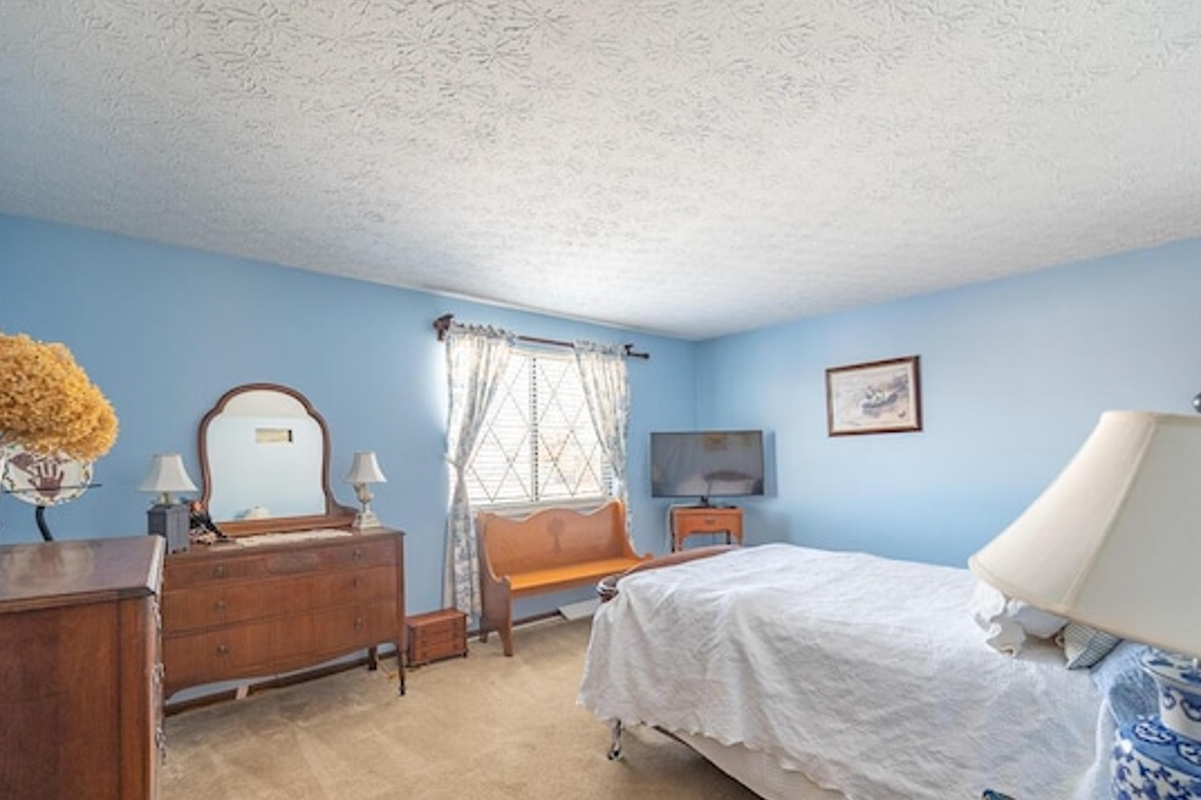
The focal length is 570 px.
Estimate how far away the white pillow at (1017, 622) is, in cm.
162.9
